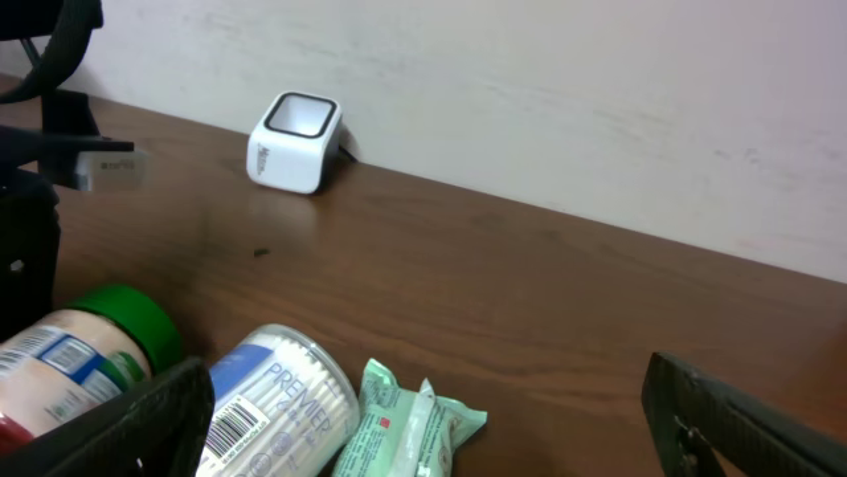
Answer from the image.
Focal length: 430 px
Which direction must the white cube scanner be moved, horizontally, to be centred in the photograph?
right
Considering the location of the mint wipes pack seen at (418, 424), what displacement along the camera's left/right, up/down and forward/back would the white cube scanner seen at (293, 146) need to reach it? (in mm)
right: 144, down: 208, back: 248
